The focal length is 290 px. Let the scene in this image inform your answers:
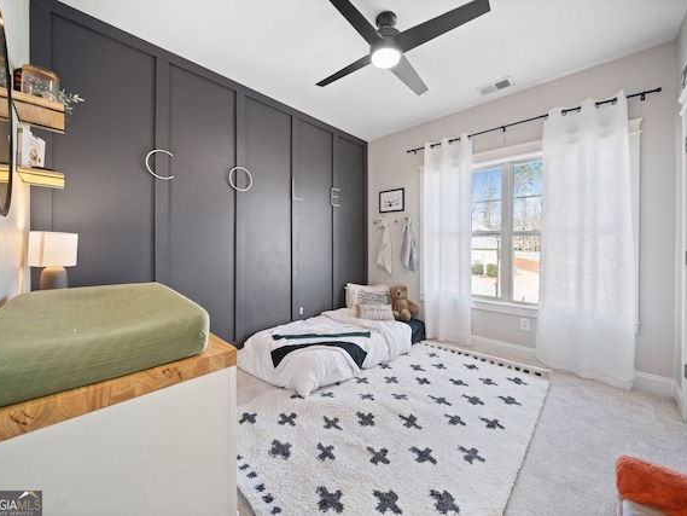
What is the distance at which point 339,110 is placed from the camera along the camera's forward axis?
3372mm

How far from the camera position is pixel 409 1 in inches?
73.3

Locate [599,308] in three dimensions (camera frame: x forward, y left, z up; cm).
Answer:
(238, -219, -43)

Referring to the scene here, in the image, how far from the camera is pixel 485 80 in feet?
8.83

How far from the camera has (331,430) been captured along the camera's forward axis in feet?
5.81

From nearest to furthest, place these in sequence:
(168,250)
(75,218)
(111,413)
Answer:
(111,413)
(75,218)
(168,250)

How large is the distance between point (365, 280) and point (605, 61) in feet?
11.2

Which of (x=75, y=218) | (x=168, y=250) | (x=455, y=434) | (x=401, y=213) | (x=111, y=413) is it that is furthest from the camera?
(x=401, y=213)

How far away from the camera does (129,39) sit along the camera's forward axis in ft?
7.29

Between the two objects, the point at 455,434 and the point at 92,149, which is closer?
the point at 455,434

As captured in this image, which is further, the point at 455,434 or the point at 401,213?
the point at 401,213

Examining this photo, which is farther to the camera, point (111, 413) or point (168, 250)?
point (168, 250)

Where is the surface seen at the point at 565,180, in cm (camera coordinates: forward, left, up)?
(254, -203, 70)

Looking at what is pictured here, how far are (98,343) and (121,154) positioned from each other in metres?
2.13

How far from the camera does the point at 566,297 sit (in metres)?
2.56

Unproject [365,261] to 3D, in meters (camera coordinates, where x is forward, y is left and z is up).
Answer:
(4.32, -0.34, -0.05)

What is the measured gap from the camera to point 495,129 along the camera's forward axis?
9.88 feet

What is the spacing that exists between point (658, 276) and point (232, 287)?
3659mm

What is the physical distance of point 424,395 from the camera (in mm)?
2164

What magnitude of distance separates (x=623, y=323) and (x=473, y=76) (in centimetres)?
249

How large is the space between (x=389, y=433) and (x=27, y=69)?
2.65 metres

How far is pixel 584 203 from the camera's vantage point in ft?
7.98

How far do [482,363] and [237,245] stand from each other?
266 centimetres
